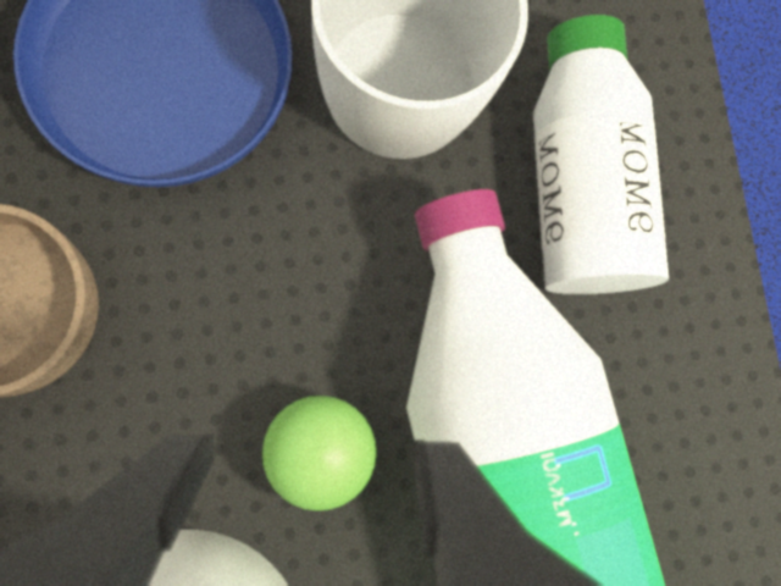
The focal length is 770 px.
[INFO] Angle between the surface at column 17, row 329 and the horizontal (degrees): 0
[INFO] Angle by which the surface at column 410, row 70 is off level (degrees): 0
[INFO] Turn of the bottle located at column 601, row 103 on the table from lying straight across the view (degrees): 88
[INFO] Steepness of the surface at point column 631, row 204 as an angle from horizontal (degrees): 8
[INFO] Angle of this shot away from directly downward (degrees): 11
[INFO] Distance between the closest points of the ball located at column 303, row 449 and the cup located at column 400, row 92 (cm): 9.7
